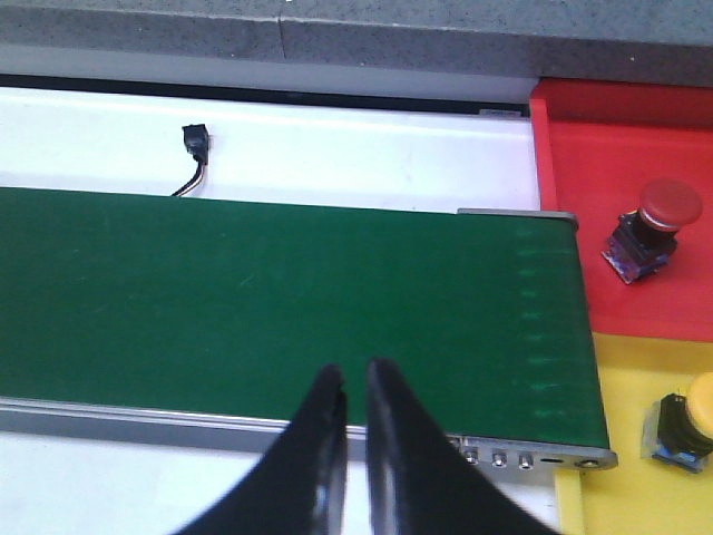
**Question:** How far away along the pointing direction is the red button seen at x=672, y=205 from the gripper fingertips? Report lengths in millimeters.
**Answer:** 247 millimeters or so.

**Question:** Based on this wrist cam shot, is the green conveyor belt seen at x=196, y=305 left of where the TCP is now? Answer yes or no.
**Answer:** Yes

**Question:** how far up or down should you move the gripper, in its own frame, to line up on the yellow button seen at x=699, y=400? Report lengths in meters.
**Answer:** It's 0.101 meters down in the gripper's frame.

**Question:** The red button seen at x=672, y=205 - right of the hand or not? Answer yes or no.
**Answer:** Yes

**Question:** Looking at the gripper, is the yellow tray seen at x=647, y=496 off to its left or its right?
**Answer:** Hmm, right.

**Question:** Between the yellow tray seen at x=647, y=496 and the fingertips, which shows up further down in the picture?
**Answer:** In the picture, the yellow tray seen at x=647, y=496 appears further down.

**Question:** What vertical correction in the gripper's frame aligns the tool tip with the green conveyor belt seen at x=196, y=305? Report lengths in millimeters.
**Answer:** The gripper should go 75 millimeters down.

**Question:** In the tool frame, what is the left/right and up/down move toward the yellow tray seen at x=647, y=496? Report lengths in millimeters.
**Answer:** You'd move 171 millimeters right and 180 millimeters down.

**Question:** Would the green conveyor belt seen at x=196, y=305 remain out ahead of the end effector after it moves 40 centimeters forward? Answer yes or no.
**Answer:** No

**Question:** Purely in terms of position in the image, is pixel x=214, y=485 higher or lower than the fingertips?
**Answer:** In the image, pixel x=214, y=485 appears lower than the fingertips.

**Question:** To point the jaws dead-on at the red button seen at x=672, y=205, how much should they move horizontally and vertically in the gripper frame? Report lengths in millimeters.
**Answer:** You'd move 200 millimeters right and 24 millimeters down.

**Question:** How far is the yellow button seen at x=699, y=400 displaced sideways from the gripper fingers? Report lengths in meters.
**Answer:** Just about 0.176 meters right.

